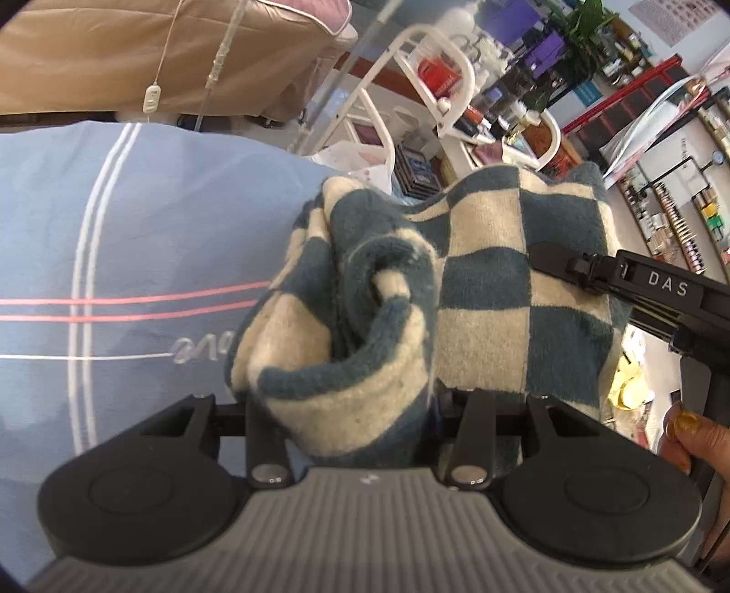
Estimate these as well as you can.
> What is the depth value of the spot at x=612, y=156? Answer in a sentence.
The camera is 1.73 m from the spot at x=612, y=156.
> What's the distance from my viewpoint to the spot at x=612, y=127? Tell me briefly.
Roughly 1.72 m from the viewpoint.
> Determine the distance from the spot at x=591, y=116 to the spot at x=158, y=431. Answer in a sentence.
It's about 2.76 m.
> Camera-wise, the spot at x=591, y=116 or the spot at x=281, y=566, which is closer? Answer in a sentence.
The spot at x=281, y=566 is the nearer one.
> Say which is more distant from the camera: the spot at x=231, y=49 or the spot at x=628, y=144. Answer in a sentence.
The spot at x=628, y=144 lies farther out.
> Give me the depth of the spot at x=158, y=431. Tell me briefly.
0.07 m from the camera.
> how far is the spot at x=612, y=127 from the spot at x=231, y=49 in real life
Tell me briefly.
2.42 m
